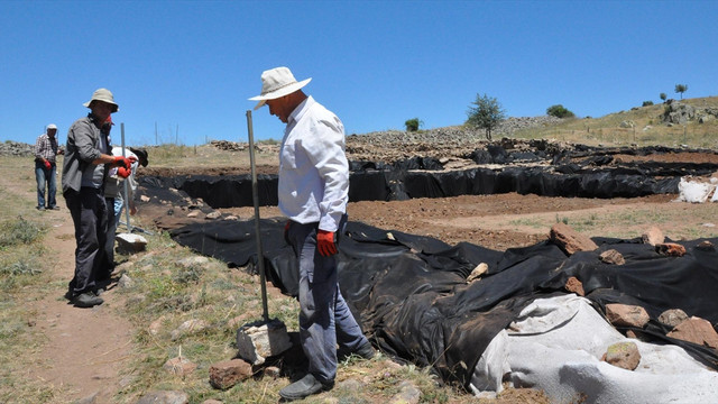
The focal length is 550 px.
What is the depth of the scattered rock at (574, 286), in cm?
367.8
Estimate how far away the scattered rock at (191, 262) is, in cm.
588.3
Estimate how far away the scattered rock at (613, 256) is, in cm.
428.1
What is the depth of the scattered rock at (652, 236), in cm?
521.1
